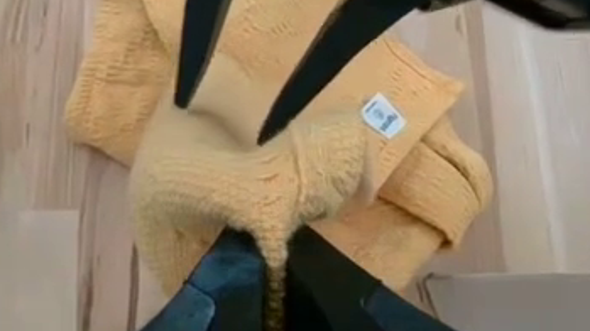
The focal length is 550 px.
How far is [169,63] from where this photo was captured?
41.5 cm

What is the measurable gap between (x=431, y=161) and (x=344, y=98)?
80 mm

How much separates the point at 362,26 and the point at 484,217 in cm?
30.5

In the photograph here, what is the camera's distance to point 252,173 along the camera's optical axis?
0.106 m

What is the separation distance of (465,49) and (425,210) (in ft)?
0.450

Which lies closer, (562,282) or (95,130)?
(562,282)

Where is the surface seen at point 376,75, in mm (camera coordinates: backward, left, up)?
(-444, -61, 71)

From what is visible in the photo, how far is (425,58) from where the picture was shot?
45.4 cm

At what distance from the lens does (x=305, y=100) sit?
0.178m

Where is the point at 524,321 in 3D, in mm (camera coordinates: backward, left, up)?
(-307, -117, -81)

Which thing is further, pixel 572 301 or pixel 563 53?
pixel 563 53

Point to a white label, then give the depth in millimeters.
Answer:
(381, 113), 436 millimeters

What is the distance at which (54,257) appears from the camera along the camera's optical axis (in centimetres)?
37.7

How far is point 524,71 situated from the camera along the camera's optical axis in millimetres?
465

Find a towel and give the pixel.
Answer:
[223, 127]

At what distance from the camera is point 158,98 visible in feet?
1.339

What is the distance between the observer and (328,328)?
0.069 metres

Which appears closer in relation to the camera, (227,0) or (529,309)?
(227,0)

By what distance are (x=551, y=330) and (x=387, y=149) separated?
0.591 ft
